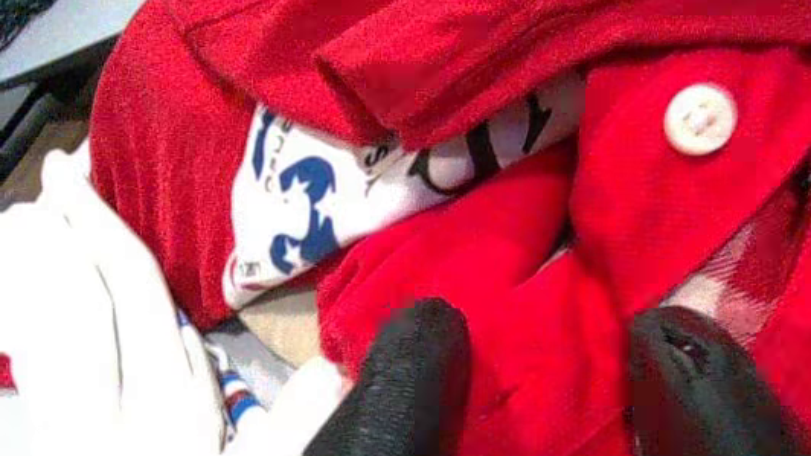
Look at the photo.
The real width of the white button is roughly 1 cm.
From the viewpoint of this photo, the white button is 10 cm away.
